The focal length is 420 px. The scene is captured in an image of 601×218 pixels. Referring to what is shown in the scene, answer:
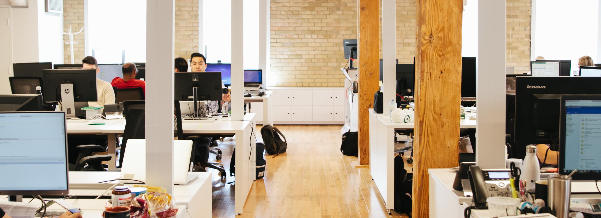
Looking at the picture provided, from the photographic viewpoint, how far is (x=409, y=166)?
518 centimetres

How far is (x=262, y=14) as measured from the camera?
7.64 meters

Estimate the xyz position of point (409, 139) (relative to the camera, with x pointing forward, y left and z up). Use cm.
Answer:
(699, -180, -51)

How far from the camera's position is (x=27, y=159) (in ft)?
4.95

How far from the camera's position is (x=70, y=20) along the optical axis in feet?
29.5

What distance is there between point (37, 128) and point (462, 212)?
5.46ft

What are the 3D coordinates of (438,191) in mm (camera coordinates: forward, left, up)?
(2117, -689, -410)

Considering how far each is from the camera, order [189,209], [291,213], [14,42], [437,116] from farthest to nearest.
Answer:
1. [14,42]
2. [291,213]
3. [437,116]
4. [189,209]

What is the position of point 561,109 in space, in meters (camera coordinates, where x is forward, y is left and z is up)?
(1.55, -0.95, 0.00)

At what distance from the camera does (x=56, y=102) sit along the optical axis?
4.36m

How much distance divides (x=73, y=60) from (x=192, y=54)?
5165 millimetres

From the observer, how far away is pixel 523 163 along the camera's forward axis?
1.67 m

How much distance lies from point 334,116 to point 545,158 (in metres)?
7.09

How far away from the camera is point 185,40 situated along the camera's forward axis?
9.03 m

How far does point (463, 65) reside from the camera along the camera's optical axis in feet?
14.8

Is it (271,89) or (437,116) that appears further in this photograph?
(271,89)

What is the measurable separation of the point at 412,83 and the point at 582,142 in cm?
396

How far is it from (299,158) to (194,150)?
2.30 metres

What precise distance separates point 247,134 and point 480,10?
2370 mm

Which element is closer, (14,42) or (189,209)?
(189,209)

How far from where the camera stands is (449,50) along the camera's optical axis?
7.88 ft

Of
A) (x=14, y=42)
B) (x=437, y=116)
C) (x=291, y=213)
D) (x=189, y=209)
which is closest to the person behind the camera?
(x=189, y=209)

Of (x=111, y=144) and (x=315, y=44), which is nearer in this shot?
(x=111, y=144)
